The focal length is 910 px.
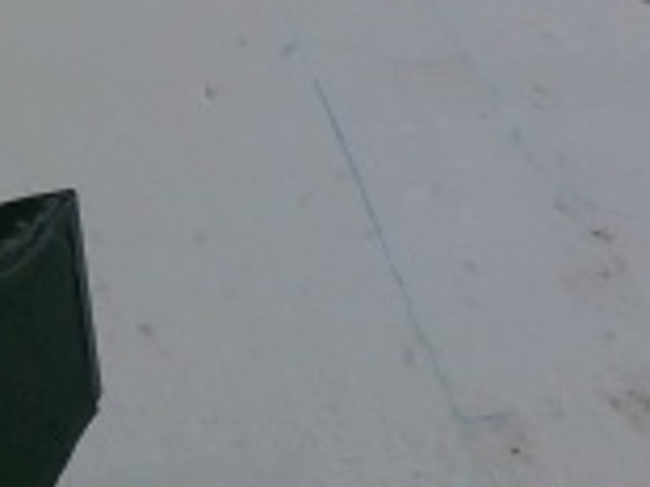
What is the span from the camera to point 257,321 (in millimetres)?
212

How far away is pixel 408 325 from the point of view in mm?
215

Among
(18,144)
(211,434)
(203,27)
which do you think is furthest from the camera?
(203,27)

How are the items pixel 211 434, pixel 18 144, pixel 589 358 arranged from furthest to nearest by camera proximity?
pixel 18 144, pixel 589 358, pixel 211 434

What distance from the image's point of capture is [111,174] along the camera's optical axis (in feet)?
0.797

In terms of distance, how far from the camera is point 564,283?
22.8 cm

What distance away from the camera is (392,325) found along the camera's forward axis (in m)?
0.215

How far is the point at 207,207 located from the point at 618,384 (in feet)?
0.361

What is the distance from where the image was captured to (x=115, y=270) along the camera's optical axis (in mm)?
220

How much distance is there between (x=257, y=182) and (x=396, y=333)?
2.36 inches

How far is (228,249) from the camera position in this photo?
0.227m

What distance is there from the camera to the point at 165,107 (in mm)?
265

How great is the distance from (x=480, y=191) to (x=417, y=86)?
0.163 ft

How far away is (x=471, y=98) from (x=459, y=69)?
17mm

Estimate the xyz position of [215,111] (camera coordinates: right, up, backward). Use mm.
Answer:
(-31, 38, -266)

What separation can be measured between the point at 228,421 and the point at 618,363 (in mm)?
91

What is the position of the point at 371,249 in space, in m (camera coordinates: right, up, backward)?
(0.012, -0.001, -0.231)

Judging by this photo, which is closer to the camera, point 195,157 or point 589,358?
point 589,358

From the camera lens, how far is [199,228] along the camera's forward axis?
23.2 centimetres

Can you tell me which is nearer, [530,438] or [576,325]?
[530,438]

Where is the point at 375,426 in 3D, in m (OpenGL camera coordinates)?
(0.011, -0.038, -0.195)

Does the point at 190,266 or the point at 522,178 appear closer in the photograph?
the point at 190,266

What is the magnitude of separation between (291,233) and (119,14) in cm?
11.1
